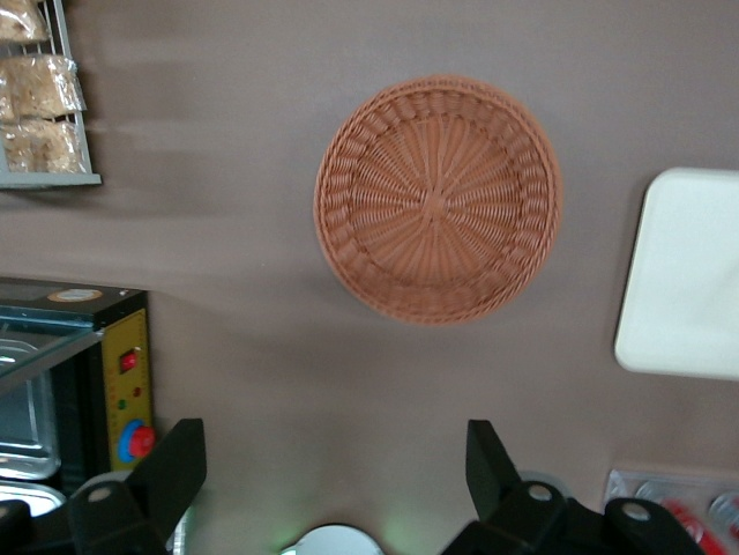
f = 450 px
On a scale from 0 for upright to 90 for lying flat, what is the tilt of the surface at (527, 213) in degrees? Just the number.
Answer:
44
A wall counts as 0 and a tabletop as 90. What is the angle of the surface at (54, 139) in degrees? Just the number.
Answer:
77
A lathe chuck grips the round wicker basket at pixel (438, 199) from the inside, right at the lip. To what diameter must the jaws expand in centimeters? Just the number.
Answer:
27.5
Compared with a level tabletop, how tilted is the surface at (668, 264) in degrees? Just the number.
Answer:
0
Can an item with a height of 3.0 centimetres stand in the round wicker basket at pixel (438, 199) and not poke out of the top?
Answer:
yes
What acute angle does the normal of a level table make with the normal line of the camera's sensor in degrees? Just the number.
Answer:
13
